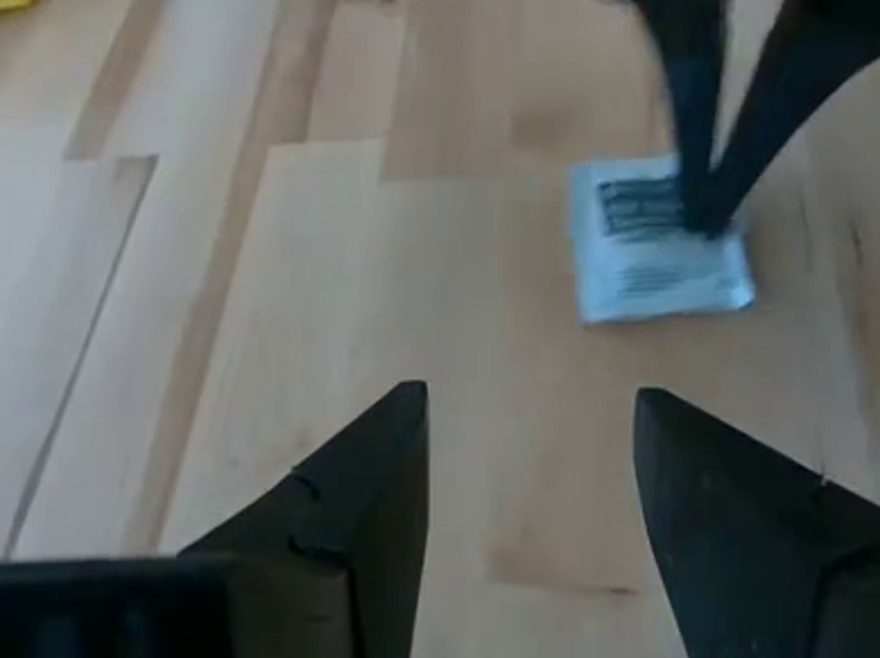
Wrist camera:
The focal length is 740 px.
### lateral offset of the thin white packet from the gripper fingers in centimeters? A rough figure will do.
right by 4 cm

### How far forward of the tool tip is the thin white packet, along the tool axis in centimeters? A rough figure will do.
9 cm

